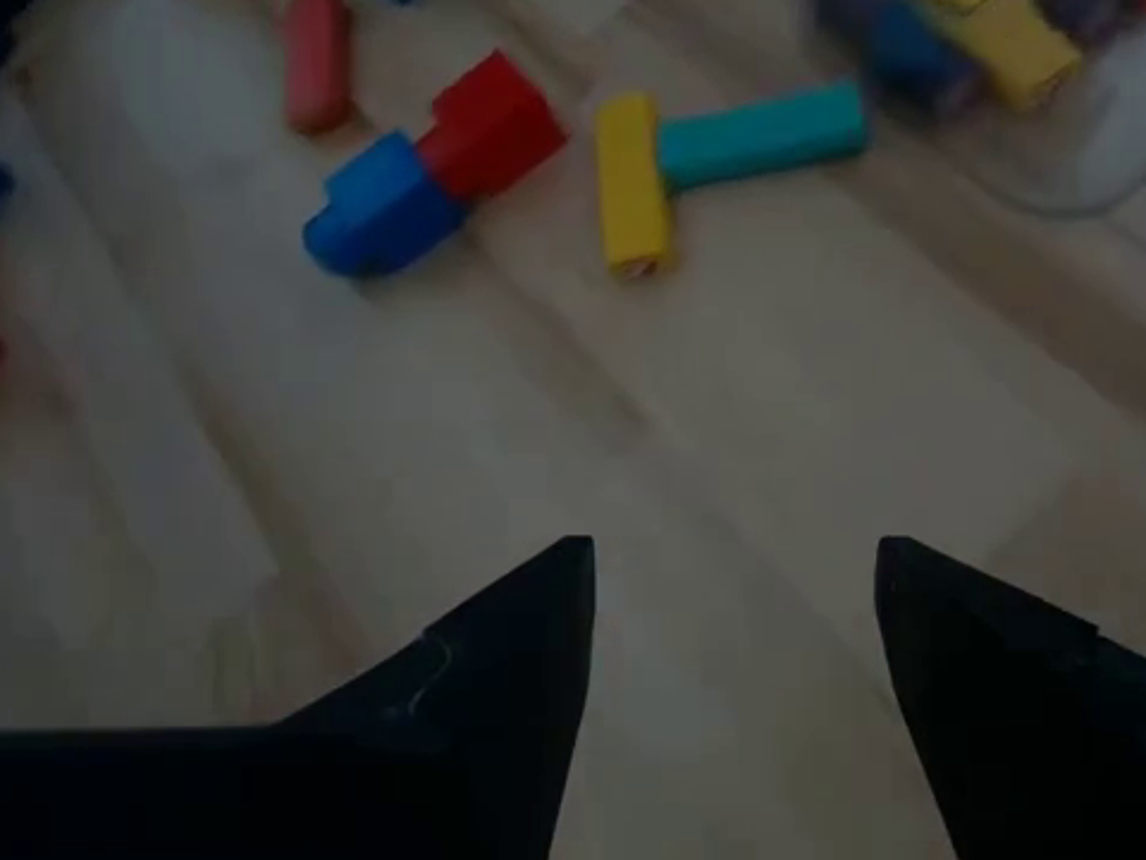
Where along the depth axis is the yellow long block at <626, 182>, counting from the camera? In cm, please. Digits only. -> 29.1
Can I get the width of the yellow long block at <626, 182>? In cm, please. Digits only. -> 2.5
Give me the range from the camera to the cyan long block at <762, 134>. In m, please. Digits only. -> 0.285
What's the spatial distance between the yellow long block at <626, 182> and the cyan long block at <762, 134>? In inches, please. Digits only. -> 2.1
